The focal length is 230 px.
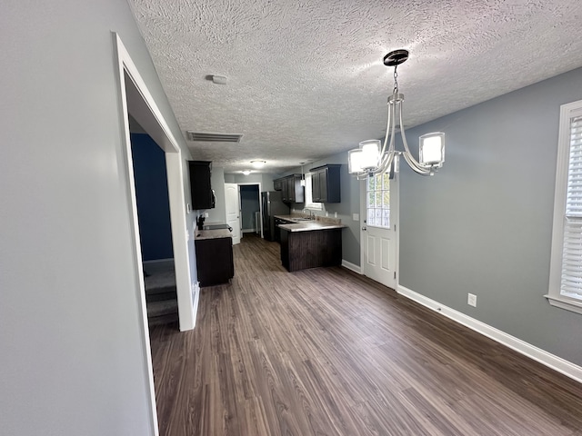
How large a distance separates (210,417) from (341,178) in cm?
421

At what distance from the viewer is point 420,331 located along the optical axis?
2.53m

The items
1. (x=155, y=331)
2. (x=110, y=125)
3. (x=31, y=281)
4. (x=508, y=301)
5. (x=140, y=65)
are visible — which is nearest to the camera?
(x=31, y=281)

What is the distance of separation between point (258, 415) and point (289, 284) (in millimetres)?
2419

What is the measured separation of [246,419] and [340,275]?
3.07m

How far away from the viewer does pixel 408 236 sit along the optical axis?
3334 millimetres

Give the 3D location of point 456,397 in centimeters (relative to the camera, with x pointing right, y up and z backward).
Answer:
(120, -130, -170)

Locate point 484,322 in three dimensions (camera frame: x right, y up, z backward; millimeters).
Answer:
(2014, -1085, -2443)

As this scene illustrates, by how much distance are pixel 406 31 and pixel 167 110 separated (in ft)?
6.22

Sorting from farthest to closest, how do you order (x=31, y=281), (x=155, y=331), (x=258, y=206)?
(x=258, y=206), (x=155, y=331), (x=31, y=281)

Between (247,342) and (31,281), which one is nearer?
(31,281)

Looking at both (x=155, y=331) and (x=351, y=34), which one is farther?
(x=155, y=331)

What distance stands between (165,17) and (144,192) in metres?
3.00

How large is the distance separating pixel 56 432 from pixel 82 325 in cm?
20

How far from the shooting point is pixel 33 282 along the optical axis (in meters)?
0.42

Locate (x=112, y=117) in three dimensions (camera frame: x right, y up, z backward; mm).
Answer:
(-647, 364, -849)

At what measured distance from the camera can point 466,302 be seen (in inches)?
103

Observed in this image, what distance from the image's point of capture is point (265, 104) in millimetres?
2270

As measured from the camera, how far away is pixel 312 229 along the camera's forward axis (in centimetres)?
467

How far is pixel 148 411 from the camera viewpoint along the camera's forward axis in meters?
1.15

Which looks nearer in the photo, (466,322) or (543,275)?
(543,275)

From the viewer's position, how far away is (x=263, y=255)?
6.09 metres

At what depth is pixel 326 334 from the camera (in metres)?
2.52
